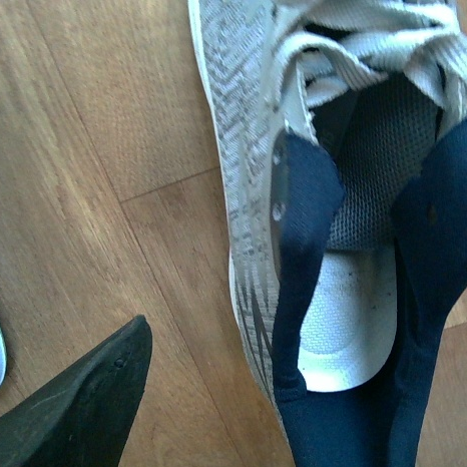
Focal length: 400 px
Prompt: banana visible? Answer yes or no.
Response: No

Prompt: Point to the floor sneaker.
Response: <354, 200>

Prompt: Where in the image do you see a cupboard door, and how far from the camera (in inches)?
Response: Not in frame

